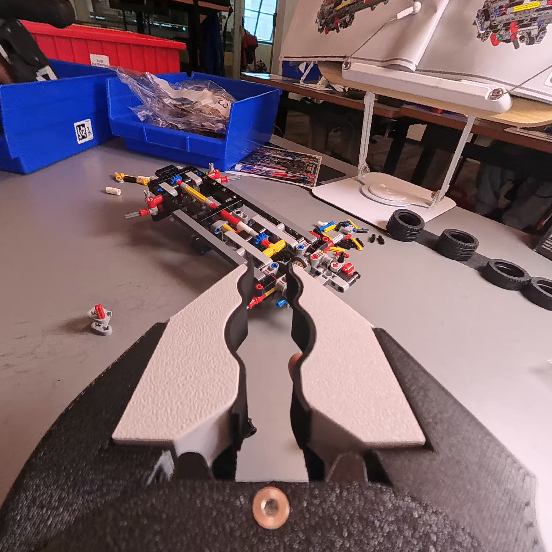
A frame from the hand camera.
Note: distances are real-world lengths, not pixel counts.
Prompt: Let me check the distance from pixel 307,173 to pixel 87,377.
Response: 48.5 cm.

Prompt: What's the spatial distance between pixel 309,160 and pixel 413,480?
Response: 64.2 cm.

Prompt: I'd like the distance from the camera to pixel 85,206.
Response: 36.8 cm.

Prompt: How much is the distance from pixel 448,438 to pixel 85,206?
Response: 42.0 cm.

